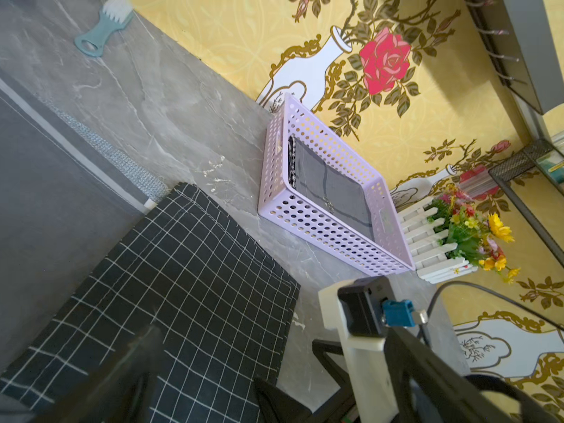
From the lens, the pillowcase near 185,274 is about 24.4 centimetres away.
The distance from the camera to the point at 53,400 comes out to 14.4 centimetres.
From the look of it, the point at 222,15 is 44.3 centimetres from the camera.
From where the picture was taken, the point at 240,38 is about 47.4 centimetres away.
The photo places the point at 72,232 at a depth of 20.0 centimetres.
